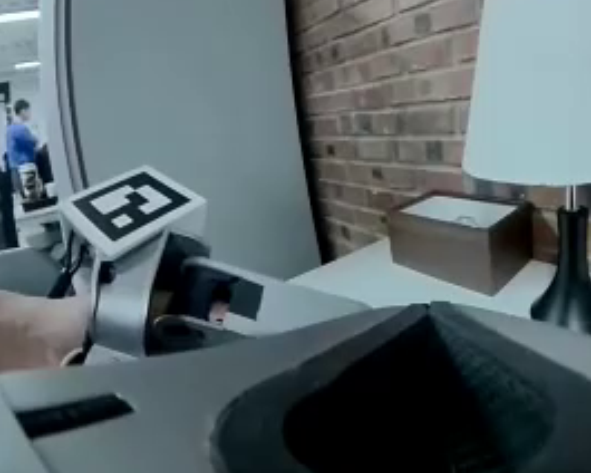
Question: How far are the surface at x=246, y=23 and the surface at x=507, y=146 from each other? Use a full sentence.
Answer: The direct distance between the surface at x=246, y=23 and the surface at x=507, y=146 works out to 72.7 centimetres.

Question: Who's farther from the camera here, the surface at x=215, y=103 or the surface at x=507, y=146? Use a full sentence.
Answer: As for the surface at x=215, y=103 and the surface at x=507, y=146, the farther away is the surface at x=215, y=103.

Question: How much is the distance from the surface at x=315, y=141 to the surface at x=226, y=184? Use a full sentence.
Answer: The distance of the surface at x=315, y=141 from the surface at x=226, y=184 is about 28.4 centimetres.

Question: Let me know whether the surface at x=152, y=210 is farther from the camera than 8.4 centimetres.
Answer: yes

Question: What's the camera's distance to the surface at x=315, y=273? Use a full sentence.
Answer: The distance between the camera and the surface at x=315, y=273 comes out to 62.6 centimetres.

Question: Calculate the distance from the surface at x=315, y=273 to the surface at x=215, y=103. Use a full sentence.
Answer: The Euclidean distance from the surface at x=315, y=273 to the surface at x=215, y=103 measures 43.7 centimetres.

